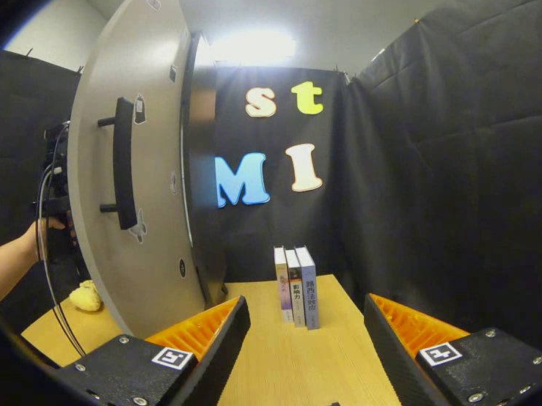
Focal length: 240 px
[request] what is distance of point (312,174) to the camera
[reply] 120.1cm
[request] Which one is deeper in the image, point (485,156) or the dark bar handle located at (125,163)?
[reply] Point (485,156)
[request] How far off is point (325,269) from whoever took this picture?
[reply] 115.7cm
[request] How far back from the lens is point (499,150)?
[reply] 37.0cm
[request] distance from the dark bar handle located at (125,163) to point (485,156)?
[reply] 75.9cm
